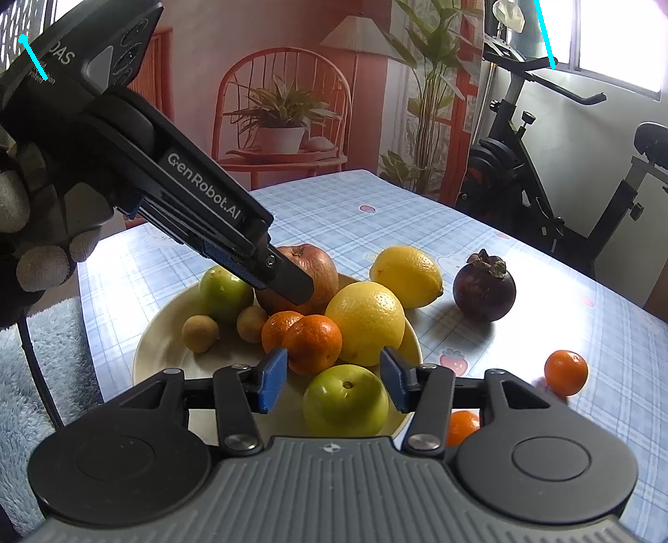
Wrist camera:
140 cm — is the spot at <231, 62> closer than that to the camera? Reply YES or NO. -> YES.
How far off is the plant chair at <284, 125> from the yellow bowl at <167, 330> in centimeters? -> 77.9
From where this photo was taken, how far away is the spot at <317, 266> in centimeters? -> 21.6
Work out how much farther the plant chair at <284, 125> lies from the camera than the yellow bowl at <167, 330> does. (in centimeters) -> 62.1
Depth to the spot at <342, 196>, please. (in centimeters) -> 49.2
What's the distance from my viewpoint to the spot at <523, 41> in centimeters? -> 100.9
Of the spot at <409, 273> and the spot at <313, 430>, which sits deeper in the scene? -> spot at <409, 273>
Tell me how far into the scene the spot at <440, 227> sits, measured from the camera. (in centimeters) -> 42.8
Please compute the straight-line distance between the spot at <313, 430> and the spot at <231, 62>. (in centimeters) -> 87.1
